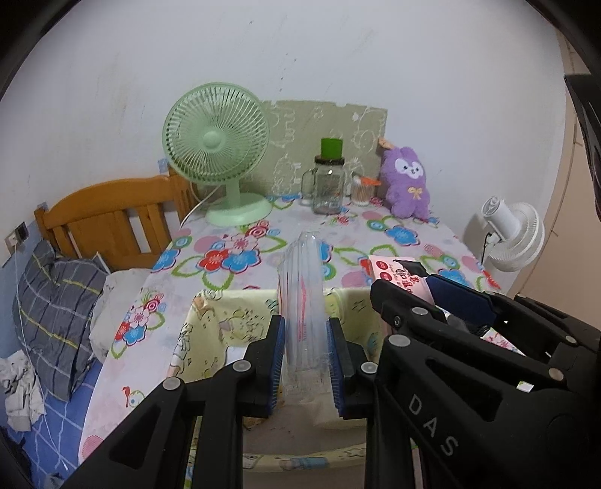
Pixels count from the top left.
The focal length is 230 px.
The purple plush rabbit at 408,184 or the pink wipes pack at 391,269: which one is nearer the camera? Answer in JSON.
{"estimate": "pink wipes pack"}
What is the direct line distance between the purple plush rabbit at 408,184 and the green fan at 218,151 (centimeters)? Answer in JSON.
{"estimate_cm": 46.5}
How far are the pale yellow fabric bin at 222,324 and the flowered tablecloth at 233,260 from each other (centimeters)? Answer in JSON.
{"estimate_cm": 20.2}
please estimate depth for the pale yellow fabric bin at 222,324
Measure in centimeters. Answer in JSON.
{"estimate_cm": 23.1}
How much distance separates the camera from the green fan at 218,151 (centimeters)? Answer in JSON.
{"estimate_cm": 37.1}
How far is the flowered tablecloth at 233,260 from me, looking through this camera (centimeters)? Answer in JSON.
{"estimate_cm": 41.5}
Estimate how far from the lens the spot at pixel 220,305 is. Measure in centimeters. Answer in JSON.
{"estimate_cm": 21.5}
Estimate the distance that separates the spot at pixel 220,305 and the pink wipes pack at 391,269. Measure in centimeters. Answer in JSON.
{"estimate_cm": 16.0}
